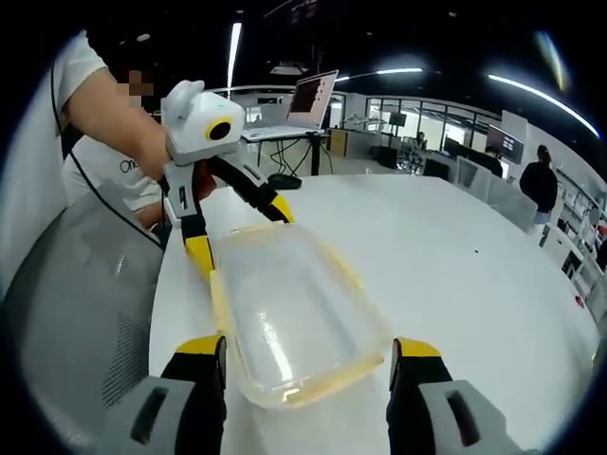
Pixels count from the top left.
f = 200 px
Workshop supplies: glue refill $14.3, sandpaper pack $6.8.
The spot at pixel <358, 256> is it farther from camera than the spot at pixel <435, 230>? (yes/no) no
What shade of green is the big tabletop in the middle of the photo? The tabletop isn't green; it's white.
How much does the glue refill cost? $14.3
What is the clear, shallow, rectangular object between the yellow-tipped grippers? A plastic container
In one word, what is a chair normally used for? Sitting
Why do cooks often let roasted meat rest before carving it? Resting helps the meat hold on to its juices when it is cut.
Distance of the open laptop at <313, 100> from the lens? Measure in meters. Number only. 0.613
